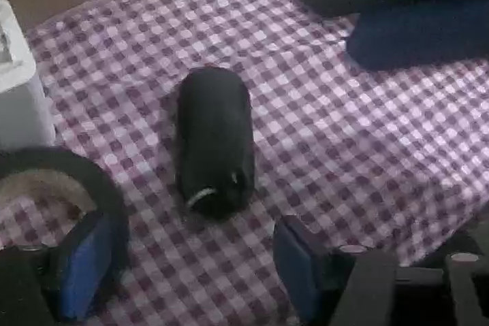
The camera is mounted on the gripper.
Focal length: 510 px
Toward which side of the frame must the black tape roll seen at x=34, y=186 be moved to get to the black cylinder seen at x=215, y=144? Say left or right. right
Compared with 2 inches, is the black cylinder seen at x=215, y=144 narrower? Answer yes or no. yes
